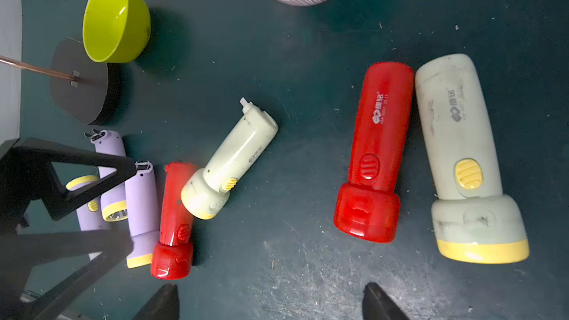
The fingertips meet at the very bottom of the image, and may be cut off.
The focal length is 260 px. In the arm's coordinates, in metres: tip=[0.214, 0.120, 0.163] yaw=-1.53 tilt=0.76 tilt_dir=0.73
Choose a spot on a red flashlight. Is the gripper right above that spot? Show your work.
Red flashlight: pixel (374, 152)
Where the gripper would land: (360, 230)
Offset right in the picture: about 0.019 m
Offset up in the picture: about 0.059 m
Picture right, in the arm's axes = (cos(yaw), sin(yaw)) = (cos(-1.53), sin(-1.53)) = (0.041, -0.999)
Picture up, in the arm's axes = (-sin(yaw), cos(yaw)) = (0.999, 0.041)
Move = offset right * picture right + offset up * picture up = 0.019 * (0.041, -0.999) + 0.059 * (0.999, 0.041) = (0.060, -0.017) m
Goal = tip + move = (0.214, 0.120) + (0.060, -0.017) = (0.274, 0.103) m
Distance to move = sqrt(0.060^2 + (-0.017)^2) = 0.062 m
Lined up (within 0.02 m)? 0.062 >= 0.02, so no
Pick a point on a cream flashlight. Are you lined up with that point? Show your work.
Cream flashlight: pixel (234, 160)
Where the gripper would land: (360, 230)
Offset right in the picture: about -0.109 m
Offset up in the picture: about 0.056 m
Picture right, in the arm's axes = (cos(yaw), sin(yaw)) = (cos(-1.53), sin(-1.53)) = (0.041, -0.999)
Picture up, in the arm's axes = (-sin(yaw), cos(yaw)) = (0.999, 0.041)
Move = offset right * picture right + offset up * picture up = -0.109 * (0.041, -0.999) + 0.056 * (0.999, 0.041) = (0.051, 0.111) m
Goal = tip + move = (0.214, 0.120) + (0.051, 0.111) = (0.265, 0.231) m
Distance to move = sqrt(0.051^2 + 0.111^2) = 0.122 m
Lined up (within 0.02 m)? 0.122 >= 0.02, so no
